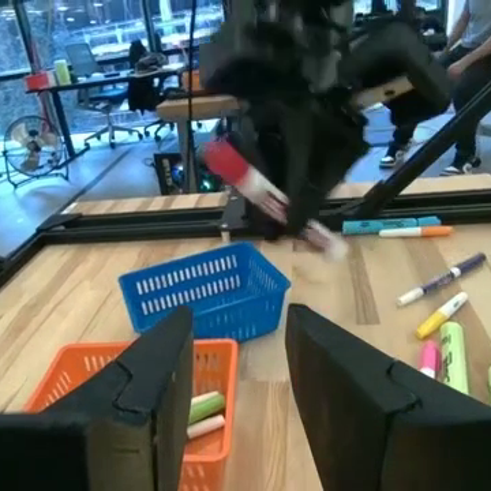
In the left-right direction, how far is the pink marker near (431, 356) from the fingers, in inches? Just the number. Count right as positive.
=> 7.2
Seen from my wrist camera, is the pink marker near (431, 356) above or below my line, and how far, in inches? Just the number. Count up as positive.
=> -6.2
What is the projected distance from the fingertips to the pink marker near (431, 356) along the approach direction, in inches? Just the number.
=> 8.8
